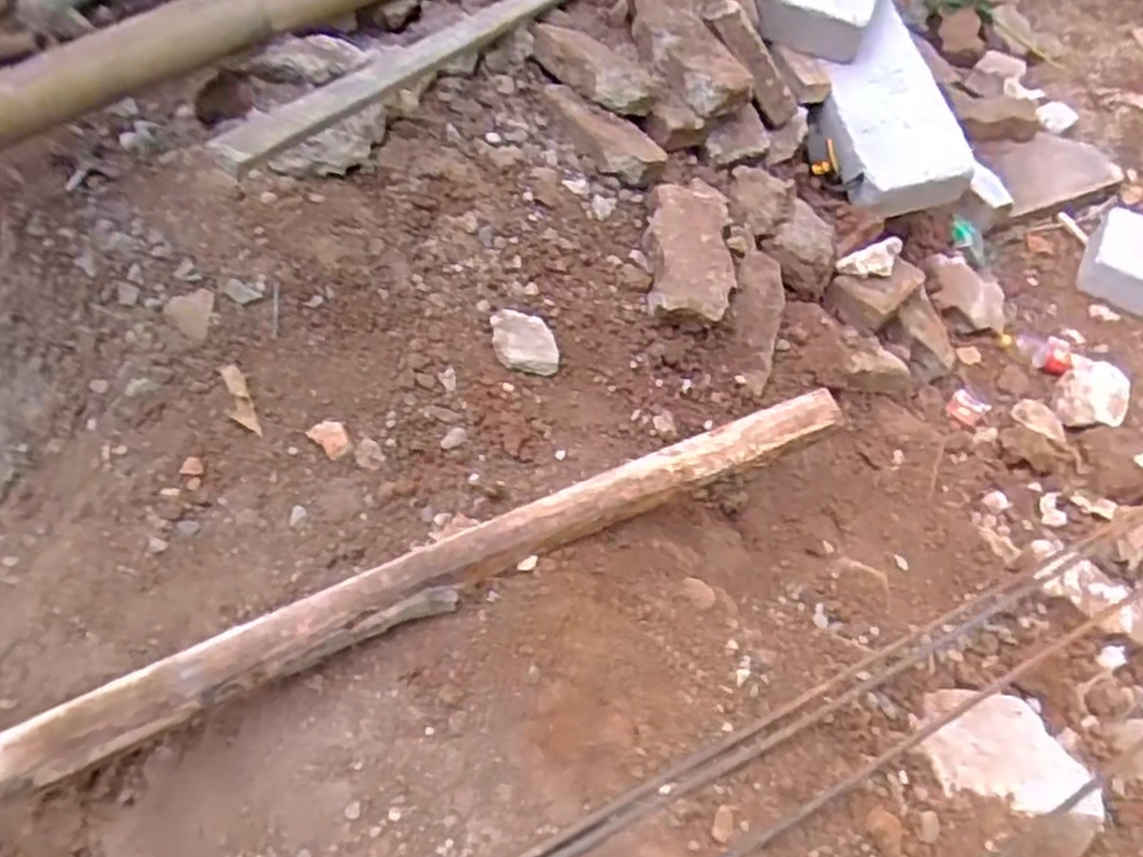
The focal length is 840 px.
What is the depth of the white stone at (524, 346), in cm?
105.4
